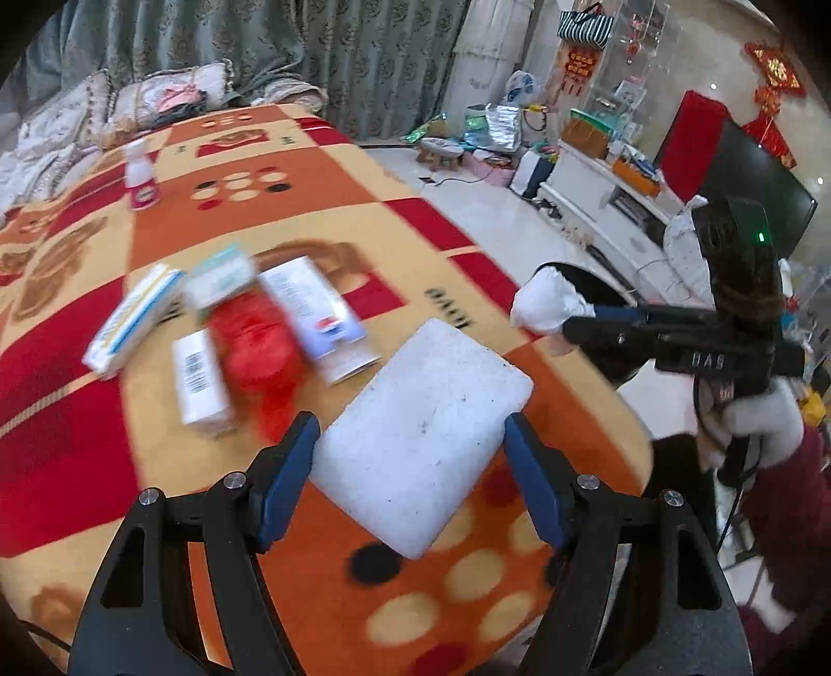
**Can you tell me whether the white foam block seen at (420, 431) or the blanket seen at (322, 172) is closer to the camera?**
The white foam block

